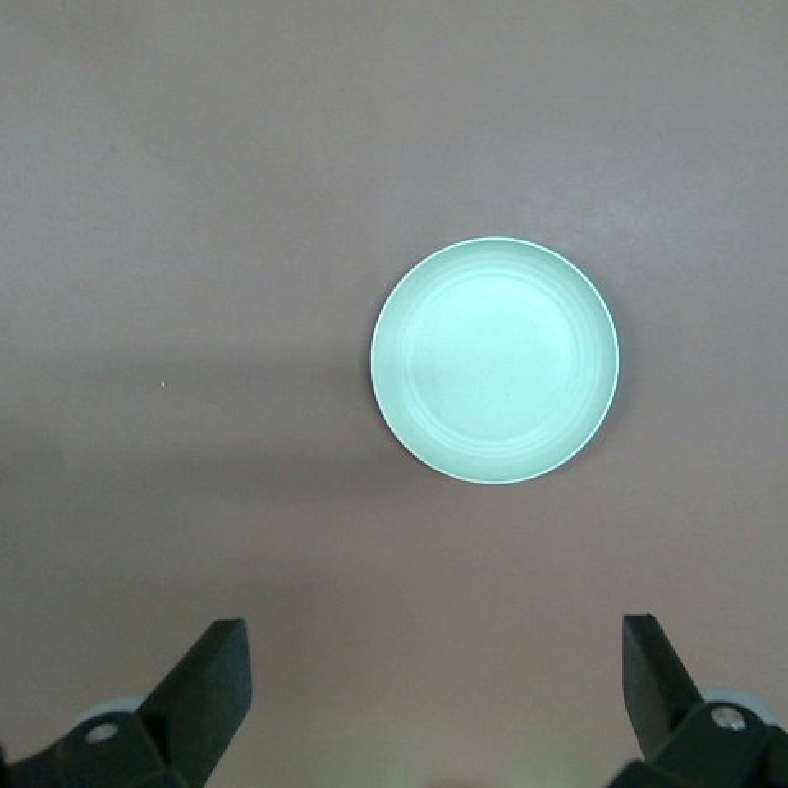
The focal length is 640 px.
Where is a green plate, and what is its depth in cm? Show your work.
Pixel: (494, 360)
Edges: (370, 360), (619, 360)
Size in the image = 619 - 370 = 249 px
True size ≈ 22.7 cm
Depth = focal length * true size / size in the image = 640 * 22.7 / 249 = 58.3 cm
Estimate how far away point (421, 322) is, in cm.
58.2
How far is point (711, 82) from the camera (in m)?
0.550
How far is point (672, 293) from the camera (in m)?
0.582
